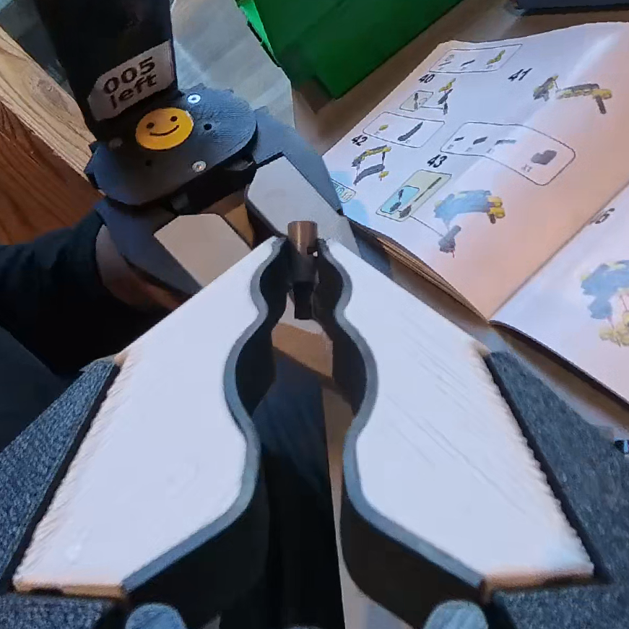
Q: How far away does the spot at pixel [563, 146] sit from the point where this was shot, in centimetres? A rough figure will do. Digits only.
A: 22
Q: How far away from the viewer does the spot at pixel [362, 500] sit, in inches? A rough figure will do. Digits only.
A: 3
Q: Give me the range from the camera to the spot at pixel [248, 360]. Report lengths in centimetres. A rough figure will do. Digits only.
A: 10
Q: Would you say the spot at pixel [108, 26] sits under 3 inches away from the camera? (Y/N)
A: N
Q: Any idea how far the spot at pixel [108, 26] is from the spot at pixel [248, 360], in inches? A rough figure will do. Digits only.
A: 7
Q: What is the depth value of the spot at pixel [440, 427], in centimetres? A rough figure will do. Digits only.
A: 8
